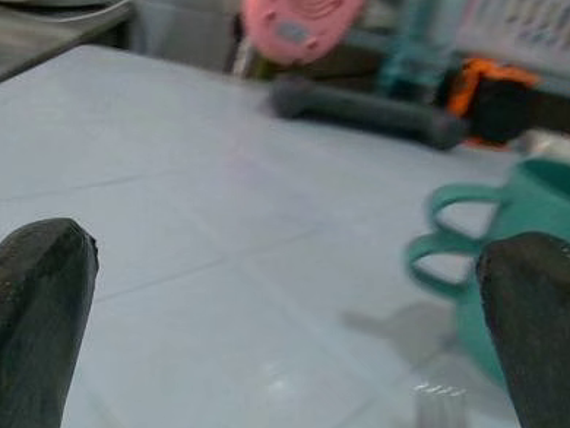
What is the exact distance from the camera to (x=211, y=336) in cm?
25.2

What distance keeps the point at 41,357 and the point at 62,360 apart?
0.41 inches

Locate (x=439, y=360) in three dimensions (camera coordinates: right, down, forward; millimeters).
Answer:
(70, 66, 280)

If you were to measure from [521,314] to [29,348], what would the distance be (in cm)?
7.1

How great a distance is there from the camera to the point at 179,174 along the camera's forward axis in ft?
1.32

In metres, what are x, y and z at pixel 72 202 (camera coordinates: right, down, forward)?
(-0.121, -0.007, 0.328)

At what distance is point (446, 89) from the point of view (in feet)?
2.30

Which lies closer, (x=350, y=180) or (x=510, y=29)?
(x=350, y=180)

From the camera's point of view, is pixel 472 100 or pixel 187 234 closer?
pixel 187 234

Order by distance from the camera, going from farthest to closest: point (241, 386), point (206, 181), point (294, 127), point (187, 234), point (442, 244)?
point (294, 127), point (206, 181), point (187, 234), point (442, 244), point (241, 386)

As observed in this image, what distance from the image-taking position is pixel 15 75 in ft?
1.80

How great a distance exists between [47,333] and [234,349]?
0.18 meters

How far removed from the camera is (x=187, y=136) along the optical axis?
0.48 metres

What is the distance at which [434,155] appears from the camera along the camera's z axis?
0.60 m

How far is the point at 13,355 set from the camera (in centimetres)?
6.4

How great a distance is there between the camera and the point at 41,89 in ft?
1.66

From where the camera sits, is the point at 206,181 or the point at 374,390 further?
the point at 206,181

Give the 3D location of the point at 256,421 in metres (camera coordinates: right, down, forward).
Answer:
(-0.011, 0.075, 0.215)

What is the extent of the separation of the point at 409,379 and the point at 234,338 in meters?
0.08

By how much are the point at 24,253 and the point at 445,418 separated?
206mm

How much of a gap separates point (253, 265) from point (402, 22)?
0.47 meters

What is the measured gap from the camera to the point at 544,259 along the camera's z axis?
0.09 meters

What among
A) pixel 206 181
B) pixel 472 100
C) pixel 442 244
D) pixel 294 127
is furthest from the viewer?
pixel 472 100
